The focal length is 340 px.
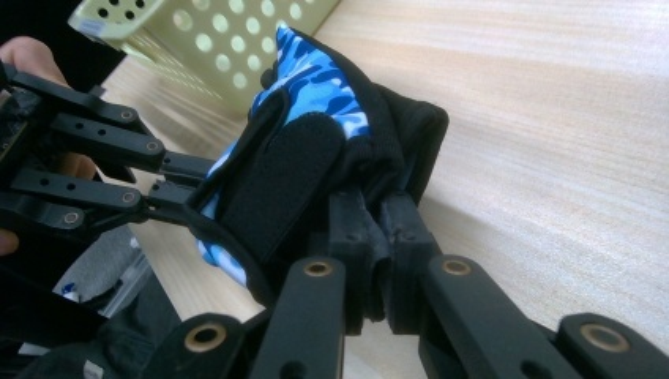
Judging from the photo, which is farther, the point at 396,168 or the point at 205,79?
the point at 205,79

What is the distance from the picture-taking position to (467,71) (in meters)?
0.161

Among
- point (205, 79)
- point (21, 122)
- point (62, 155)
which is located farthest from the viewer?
point (205, 79)

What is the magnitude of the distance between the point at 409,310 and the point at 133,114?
16.6 cm

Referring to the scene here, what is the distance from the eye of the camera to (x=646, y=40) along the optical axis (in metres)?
0.127

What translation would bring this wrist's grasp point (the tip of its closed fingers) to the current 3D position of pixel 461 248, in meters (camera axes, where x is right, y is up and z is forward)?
(0.037, -0.015, 0.011)

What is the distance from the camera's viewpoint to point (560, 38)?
14.5cm

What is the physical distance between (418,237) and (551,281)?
60 millimetres

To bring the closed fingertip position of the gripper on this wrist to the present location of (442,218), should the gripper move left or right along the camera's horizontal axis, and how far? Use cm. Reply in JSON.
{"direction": "right", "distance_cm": 3.3}

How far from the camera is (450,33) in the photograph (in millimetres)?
179

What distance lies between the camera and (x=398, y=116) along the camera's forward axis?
10.8 cm

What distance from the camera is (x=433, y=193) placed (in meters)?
0.139

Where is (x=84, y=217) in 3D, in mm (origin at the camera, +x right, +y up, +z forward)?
(-104, -12, 142)

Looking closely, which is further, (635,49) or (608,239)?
(635,49)

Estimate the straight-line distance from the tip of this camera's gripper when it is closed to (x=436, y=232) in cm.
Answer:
3.7

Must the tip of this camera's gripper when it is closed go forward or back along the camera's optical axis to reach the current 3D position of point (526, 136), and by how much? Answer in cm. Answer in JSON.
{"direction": "forward", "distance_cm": 1.9}

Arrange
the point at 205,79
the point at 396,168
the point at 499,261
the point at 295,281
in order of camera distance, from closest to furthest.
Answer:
the point at 295,281
the point at 396,168
the point at 499,261
the point at 205,79

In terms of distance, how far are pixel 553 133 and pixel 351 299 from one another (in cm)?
10.4

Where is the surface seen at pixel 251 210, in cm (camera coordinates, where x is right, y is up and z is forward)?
(-2.3, -0.6, 9.8)

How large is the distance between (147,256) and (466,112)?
20.2 centimetres

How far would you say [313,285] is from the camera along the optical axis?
0.064 meters

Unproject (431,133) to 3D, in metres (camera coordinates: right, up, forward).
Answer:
(0.030, 0.017, 0.104)

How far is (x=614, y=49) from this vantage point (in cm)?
13.1

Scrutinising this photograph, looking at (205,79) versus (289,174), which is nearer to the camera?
(289,174)

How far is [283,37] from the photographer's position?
0.144 meters

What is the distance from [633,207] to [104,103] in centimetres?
22.2
